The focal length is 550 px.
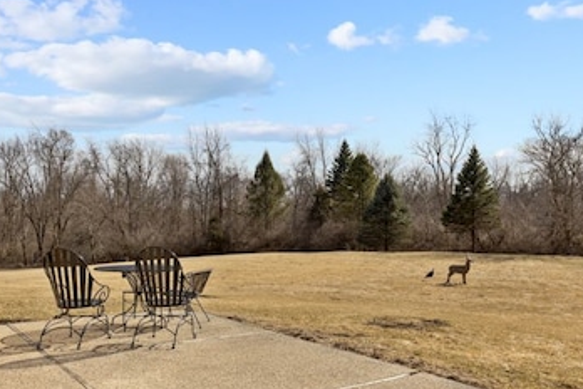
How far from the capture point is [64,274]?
572 cm

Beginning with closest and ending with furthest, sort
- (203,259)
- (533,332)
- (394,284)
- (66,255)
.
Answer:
(66,255) → (533,332) → (394,284) → (203,259)

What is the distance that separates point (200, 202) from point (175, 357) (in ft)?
127

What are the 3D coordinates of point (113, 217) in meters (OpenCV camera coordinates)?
(-12.76, 1.70, 40.54)

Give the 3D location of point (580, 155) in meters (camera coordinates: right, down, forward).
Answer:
(17.99, -2.43, 33.24)

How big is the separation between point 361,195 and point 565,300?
24.7m

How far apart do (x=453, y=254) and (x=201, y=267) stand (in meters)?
14.0

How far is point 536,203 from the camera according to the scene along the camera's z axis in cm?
3609

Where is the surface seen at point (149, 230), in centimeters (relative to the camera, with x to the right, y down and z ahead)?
(-1020, 268, 4071)

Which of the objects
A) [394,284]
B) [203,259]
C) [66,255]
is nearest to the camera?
[66,255]

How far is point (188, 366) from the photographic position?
4.89m

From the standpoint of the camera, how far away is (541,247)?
29.2 meters

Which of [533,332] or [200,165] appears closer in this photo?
[533,332]

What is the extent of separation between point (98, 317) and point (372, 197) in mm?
31480

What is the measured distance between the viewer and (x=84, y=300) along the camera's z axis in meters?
5.77

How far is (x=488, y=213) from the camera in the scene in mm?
31569

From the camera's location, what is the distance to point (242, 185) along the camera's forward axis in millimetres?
43250

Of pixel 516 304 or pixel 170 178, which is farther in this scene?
pixel 170 178

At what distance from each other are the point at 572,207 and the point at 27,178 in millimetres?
35555

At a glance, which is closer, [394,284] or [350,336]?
[350,336]

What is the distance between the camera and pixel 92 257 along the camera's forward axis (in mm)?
37005

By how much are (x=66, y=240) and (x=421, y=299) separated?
103ft

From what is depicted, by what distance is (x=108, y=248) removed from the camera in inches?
1531
